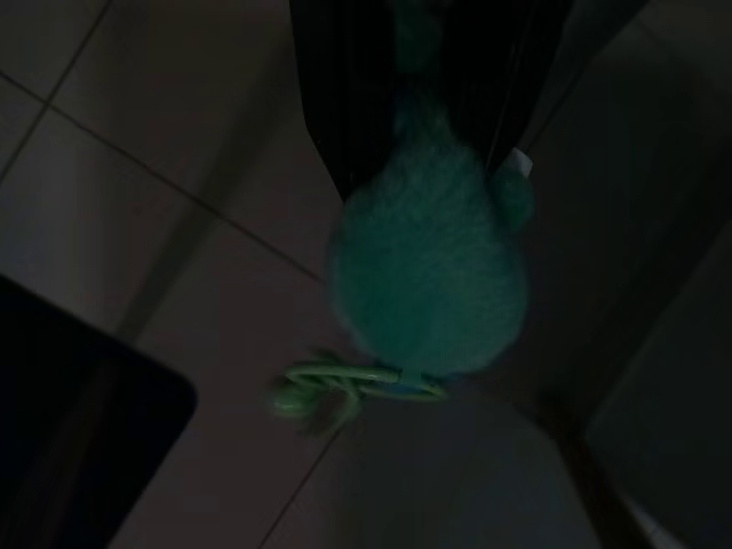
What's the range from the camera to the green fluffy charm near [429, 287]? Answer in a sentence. The green fluffy charm near [429, 287] appears at a camera distance of 8.3 cm.
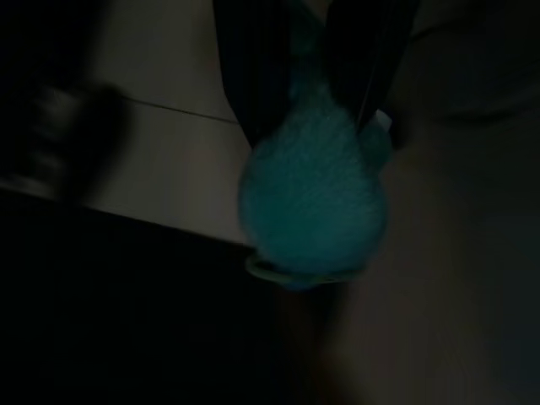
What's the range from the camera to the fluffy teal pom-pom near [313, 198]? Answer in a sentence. The fluffy teal pom-pom near [313, 198] appears at a camera distance of 7.7 cm.
